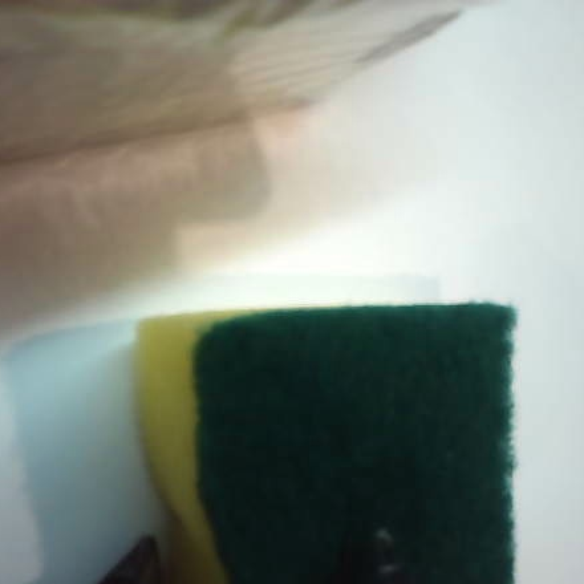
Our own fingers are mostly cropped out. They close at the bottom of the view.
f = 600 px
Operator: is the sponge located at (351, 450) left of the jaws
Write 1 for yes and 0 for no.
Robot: 0
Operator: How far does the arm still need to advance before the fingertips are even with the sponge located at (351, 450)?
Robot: 5 mm ahead.
